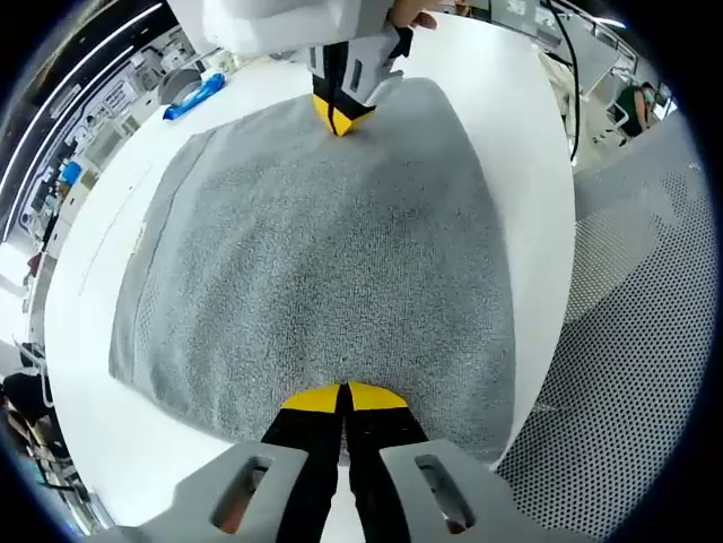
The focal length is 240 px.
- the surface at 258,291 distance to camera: 14.6cm
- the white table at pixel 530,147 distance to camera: 16.4cm
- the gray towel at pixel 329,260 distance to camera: 14.6cm
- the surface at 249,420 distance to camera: 11.7cm
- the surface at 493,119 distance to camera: 18.3cm
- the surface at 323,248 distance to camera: 14.9cm
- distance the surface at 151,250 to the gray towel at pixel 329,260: 20.3cm
